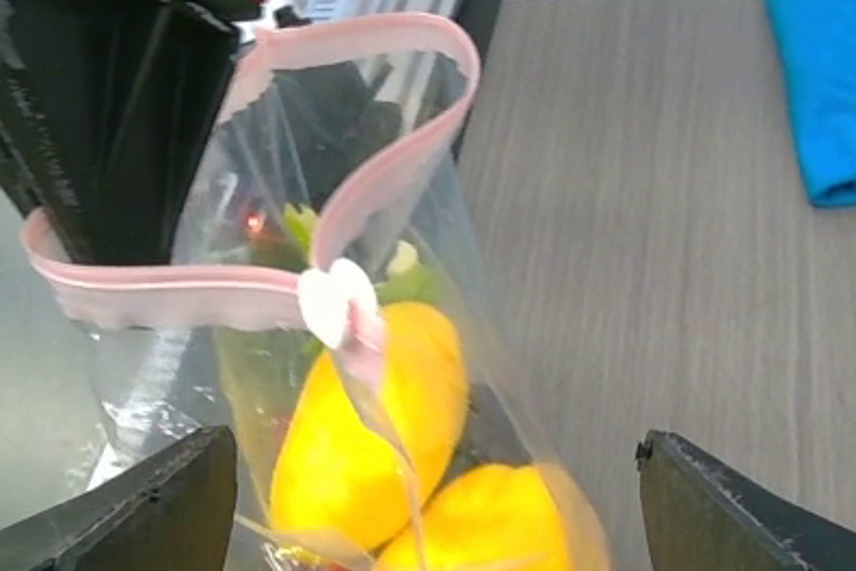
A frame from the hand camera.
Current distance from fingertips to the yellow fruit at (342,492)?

93 millimetres

